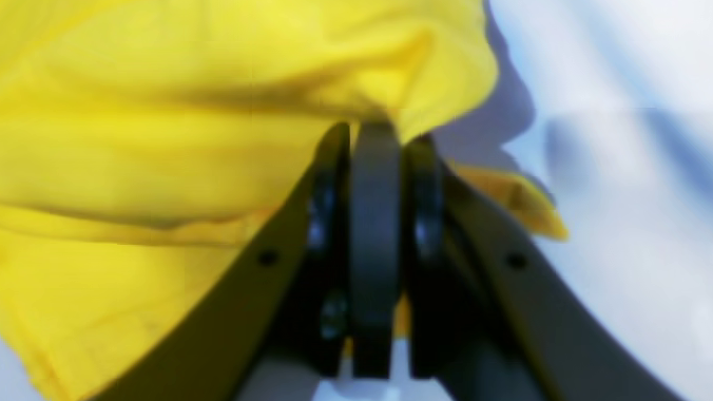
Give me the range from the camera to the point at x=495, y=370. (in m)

Roughly 0.075 meters.

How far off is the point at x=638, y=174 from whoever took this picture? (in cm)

Roughly 13.8 centimeters.

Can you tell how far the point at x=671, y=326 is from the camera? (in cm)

Roughly 14.7 centimeters.

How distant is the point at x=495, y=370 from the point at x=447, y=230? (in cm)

Roughly 2.6 centimeters.

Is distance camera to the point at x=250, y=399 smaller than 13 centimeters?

Yes.

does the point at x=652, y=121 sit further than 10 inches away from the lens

No.

